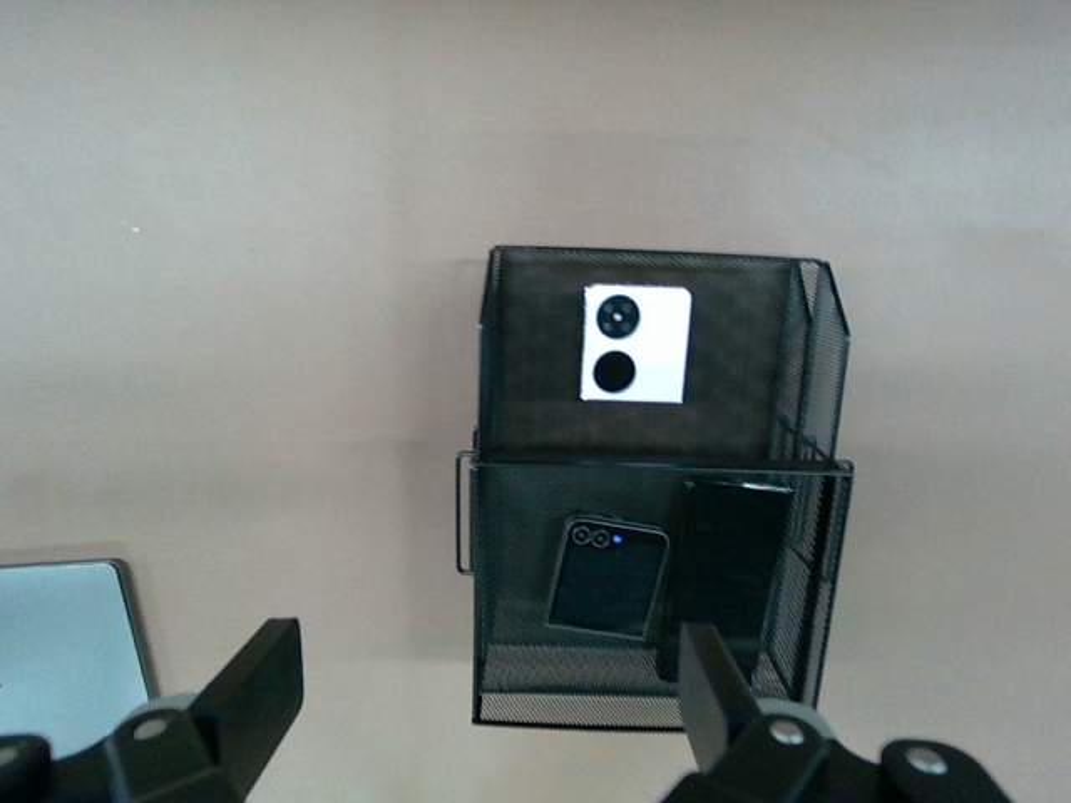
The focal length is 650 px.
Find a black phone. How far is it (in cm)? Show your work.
Location: (611, 561)
Opposite edges: (557, 567), (658, 586)
Apparent size = √((658 - 557)² + (586 - 567)²) = 103 px
Real size ≈ 7.2 cm
Depth = focal length · real size / apparent size = 650 · 7.2 / 103 = 45.4 cm
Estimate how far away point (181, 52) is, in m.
0.50
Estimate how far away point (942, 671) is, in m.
0.62
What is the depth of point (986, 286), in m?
0.54
